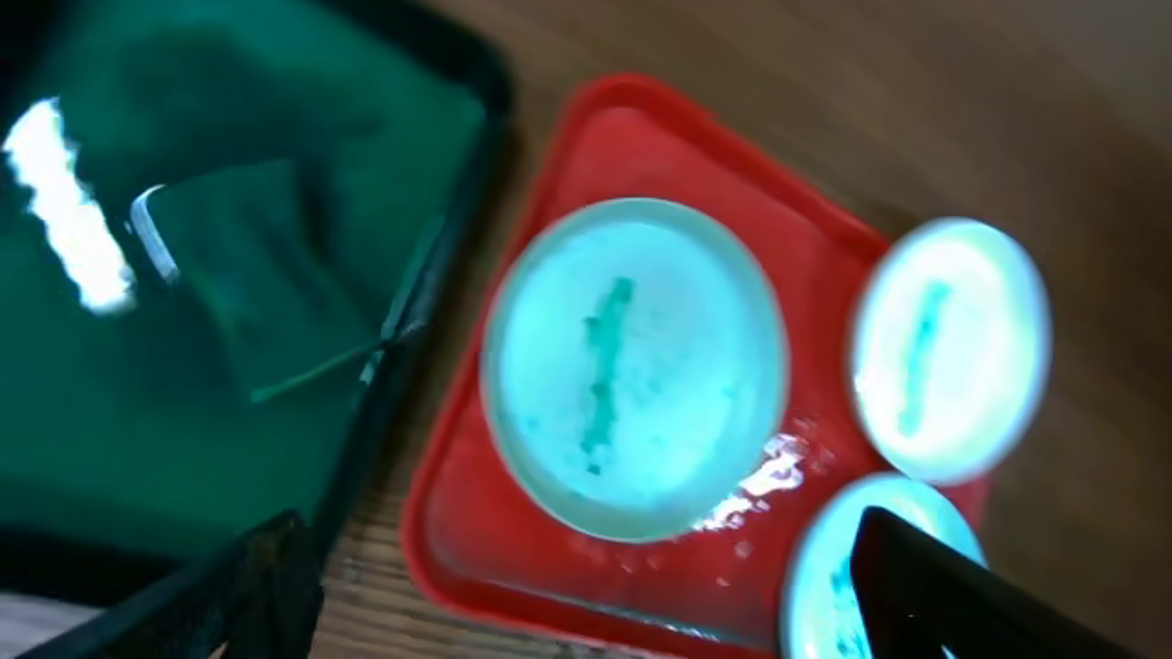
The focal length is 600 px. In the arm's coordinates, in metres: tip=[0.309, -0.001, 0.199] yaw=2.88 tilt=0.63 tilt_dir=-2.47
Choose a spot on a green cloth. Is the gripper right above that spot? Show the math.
Green cloth: at (275, 275)
Spot straight below the gripper: (410, 413)
Gap right in the picture ≈ -0.060 m
Gap up in the picture ≈ 0.063 m
Picture right, in the arm's axes = (cos(yaw), sin(yaw)) = (cos(2.88), sin(2.88)) = (-0.966, 0.259)
Picture up, in the arm's axes = (-sin(yaw), cos(yaw)) = (-0.259, -0.966)
Move = gap right * picture right + gap up * picture up = -0.060 * (-0.966, 0.259) + 0.063 * (-0.259, -0.966) = (0.042, -0.076) m
Goal = tip + move = (0.309, -0.001) + (0.042, -0.076) = (0.351, -0.077) m
Distance to move = sqrt(0.042^2 + (-0.076)^2) = 0.087 m
Lined up (within 0.02 m)? 0.087 >= 0.02, so no
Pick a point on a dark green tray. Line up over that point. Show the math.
Dark green tray: at (149, 440)
Spot straight below the gripper: (410, 413)
Gap right in the picture ≈ -0.106 m
Gap up in the picture ≈ -0.009 m
Picture right, in the arm's axes = (cos(yaw), sin(yaw)) = (cos(2.88), sin(2.88)) = (-0.966, 0.259)
Picture up, in the arm's axes = (-sin(yaw), cos(yaw)) = (-0.259, -0.966)
Move = gap right * picture right + gap up * picture up = -0.106 * (-0.966, 0.259) + (-0.009) * (-0.259, -0.966) = (0.105, -0.019) m
Goal = tip + move = (0.309, -0.001) + (0.105, -0.019) = (0.414, -0.020) m
Distance to move = sqrt(0.105^2 + (-0.019)^2) = 0.107 m
Already lined up (within 0.02 m)? 0.107 >= 0.02, so no
